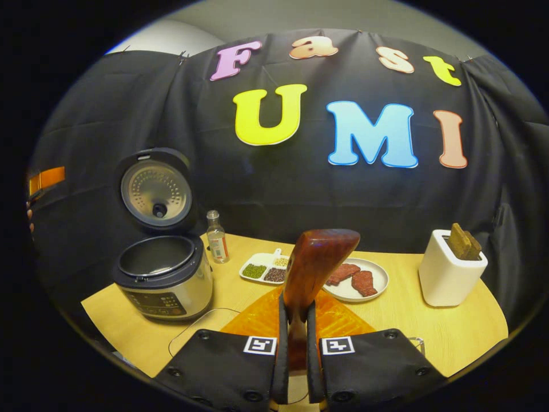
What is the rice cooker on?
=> the table
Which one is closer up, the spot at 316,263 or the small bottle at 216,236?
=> the spot at 316,263
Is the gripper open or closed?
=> closed on a wooden handle
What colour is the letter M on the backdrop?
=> The letter M is light blue.
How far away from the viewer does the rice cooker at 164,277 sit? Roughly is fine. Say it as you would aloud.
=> twenty-seven centimetres
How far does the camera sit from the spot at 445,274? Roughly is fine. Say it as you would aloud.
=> twenty-four centimetres
